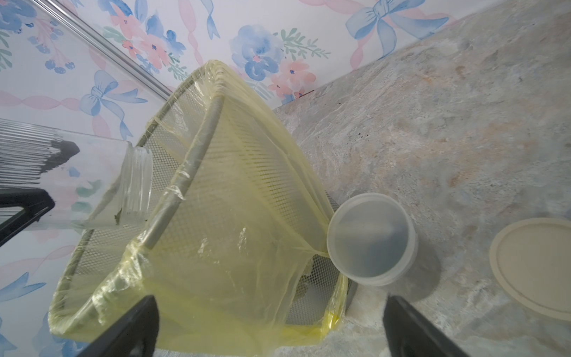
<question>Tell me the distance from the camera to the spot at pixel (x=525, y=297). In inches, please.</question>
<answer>8.6 inches</answer>
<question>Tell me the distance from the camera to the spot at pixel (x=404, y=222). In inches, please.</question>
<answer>8.8 inches</answer>
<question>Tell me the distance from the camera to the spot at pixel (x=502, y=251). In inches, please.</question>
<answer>9.4 inches</answer>
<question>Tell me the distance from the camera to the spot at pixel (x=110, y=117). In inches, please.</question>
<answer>27.7 inches</answer>
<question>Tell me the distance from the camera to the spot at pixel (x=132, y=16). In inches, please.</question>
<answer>23.7 inches</answer>
